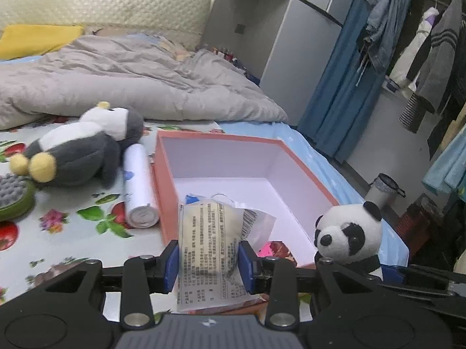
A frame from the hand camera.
Input: Which direction, right or left from the camera's perspective, does the soft packet seen at column 207, row 242 travel if someone pushes it directly away from the grey-and-white penguin plush?
Output: right
Input: Nudge the soft packet seen at column 207, row 242 a little rightward in the picture: are the grey-and-white penguin plush and the soft packet seen at column 207, row 242 then closer together or further apart?
Output: further apart
Input: Reading the image from its top edge downward, does the grey-and-white penguin plush come before the soft packet seen at column 207, row 242?
Output: yes
Input: To look directly at the white cylinder seen at column 139, row 186, should a person sharing the camera's viewpoint turn right or left?
Output: left
Input: With equal real widths, which would appear wider in the image: the soft packet seen at column 207, row 242 or the grey-and-white penguin plush?
Output: the soft packet
Input: If this scene were split into depth-ordered layers for compositing, would the layer for the soft packet seen at column 207, row 242 sit below the layer for the white cylinder seen at column 139, row 186?
Output: no
